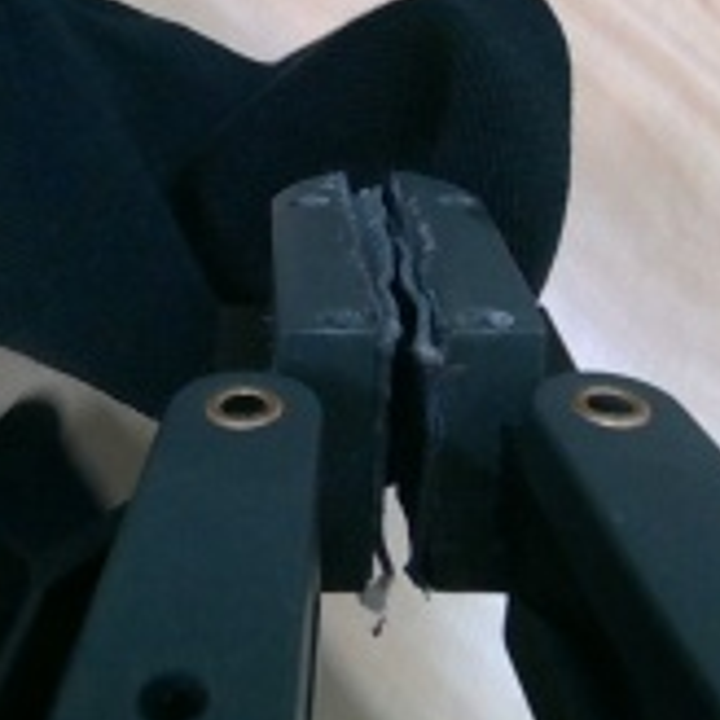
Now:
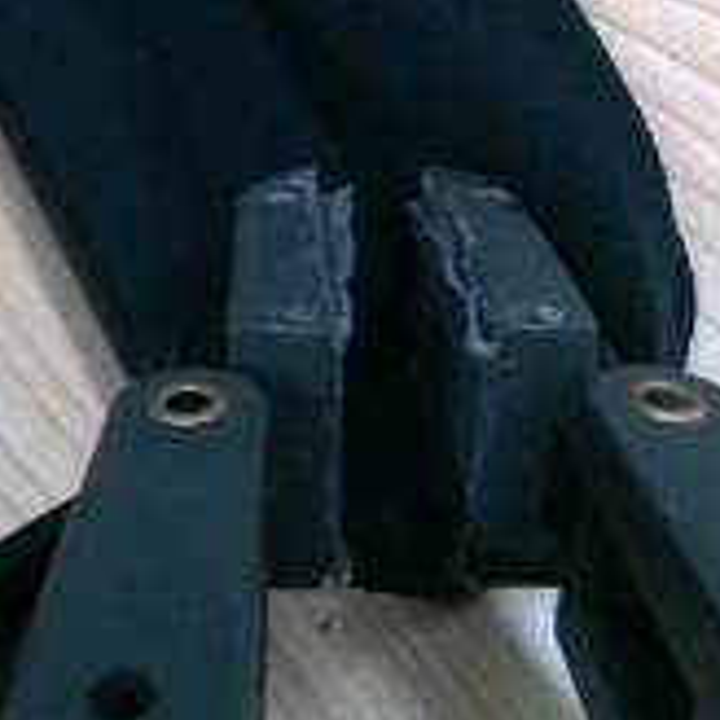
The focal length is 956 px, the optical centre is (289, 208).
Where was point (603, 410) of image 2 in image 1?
on the gripper
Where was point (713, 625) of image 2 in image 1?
on the gripper
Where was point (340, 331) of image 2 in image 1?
on the gripper
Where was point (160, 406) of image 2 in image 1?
on the gripper
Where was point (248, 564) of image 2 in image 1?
on the gripper
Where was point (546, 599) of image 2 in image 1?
on the gripper
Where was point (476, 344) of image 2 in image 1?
on the gripper
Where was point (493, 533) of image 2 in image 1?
on the gripper
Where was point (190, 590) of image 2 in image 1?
on the gripper
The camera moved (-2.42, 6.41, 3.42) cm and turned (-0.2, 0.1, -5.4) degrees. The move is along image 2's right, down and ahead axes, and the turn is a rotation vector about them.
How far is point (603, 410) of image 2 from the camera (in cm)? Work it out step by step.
Same point in image 1: it moves with the camera, so can't triangulate
Depth by eye ≈ 6.9 cm
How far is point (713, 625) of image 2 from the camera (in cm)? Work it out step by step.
Same point in image 1: it moves with the camera, so can't triangulate
Depth by eye ≈ 5.1 cm
